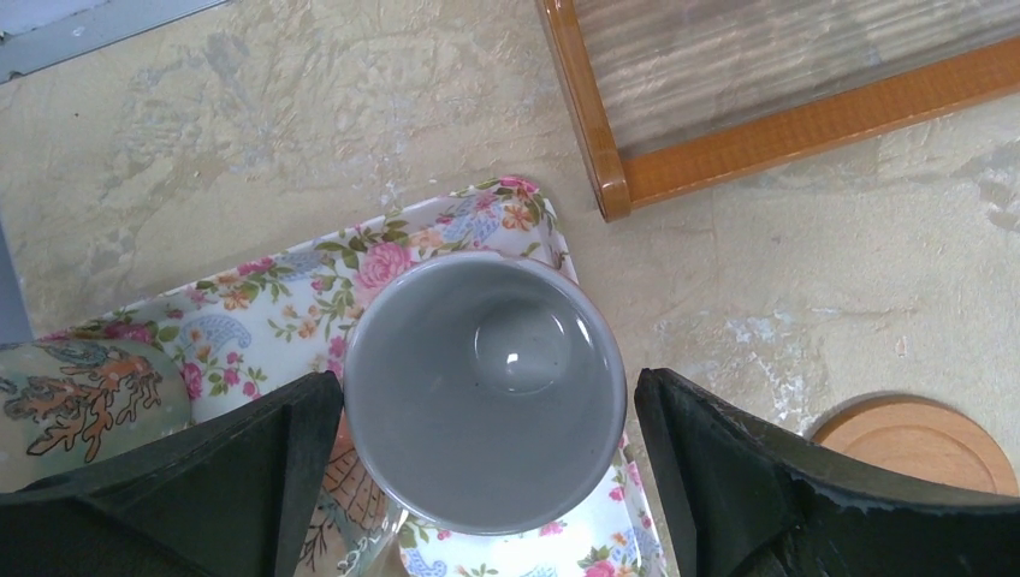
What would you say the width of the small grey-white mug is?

8 cm.

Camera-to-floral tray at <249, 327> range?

26 cm.

